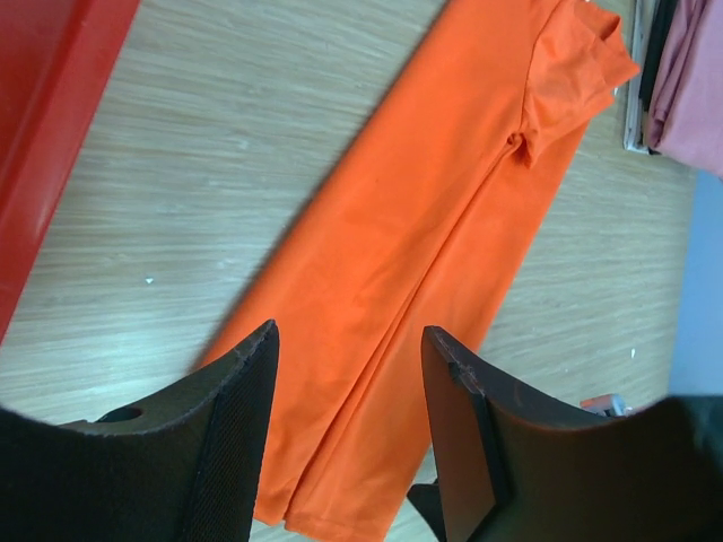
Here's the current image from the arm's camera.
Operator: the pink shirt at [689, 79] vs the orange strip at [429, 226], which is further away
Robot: the pink shirt
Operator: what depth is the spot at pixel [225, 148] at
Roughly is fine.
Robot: 26 cm
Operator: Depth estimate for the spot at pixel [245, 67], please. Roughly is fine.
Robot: 26 cm
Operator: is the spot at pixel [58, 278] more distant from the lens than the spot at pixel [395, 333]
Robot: no
